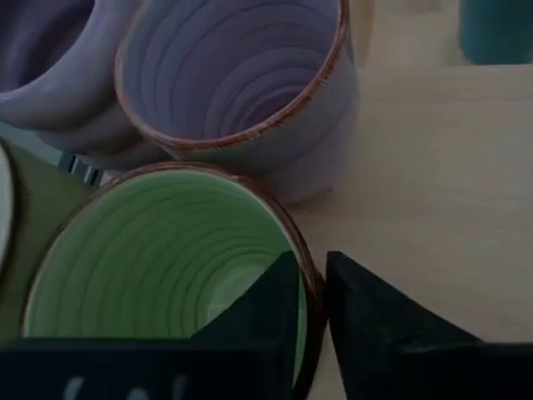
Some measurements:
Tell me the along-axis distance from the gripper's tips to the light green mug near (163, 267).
3.5 centimetres.
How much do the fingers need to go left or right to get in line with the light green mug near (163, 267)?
5.9 centimetres to the left.
